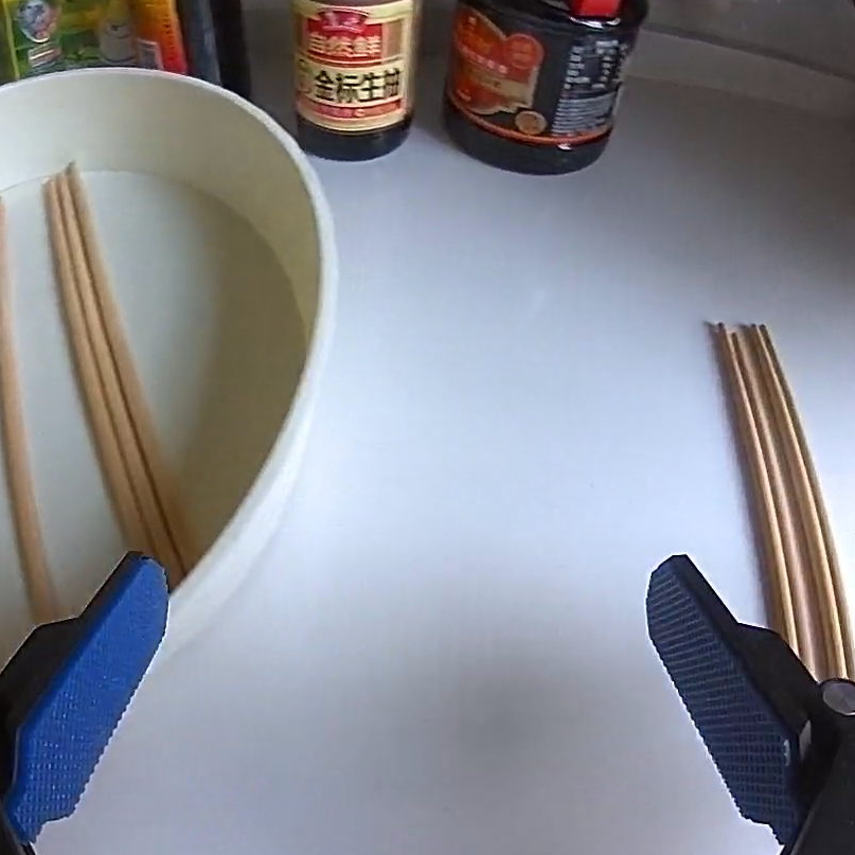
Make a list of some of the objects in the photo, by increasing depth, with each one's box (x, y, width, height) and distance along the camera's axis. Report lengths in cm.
wooden chopstick: [65, 165, 132, 421], 19.7 cm
wooden chopstick: [43, 178, 102, 363], 20.1 cm
wooden chopstick: [715, 325, 93, 337], 21.7 cm

